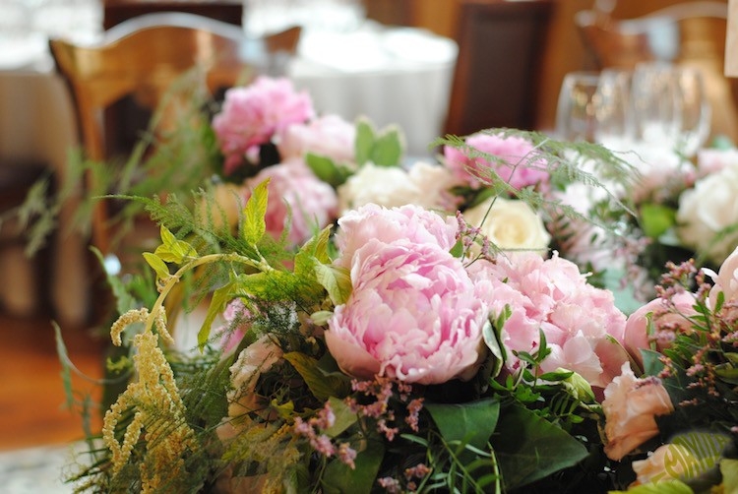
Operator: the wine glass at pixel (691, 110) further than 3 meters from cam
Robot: no
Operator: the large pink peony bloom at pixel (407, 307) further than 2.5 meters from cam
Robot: no
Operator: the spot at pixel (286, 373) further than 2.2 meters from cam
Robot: no
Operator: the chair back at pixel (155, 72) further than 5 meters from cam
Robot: no
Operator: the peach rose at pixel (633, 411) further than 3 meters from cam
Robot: no
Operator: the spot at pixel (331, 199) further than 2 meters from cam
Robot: no
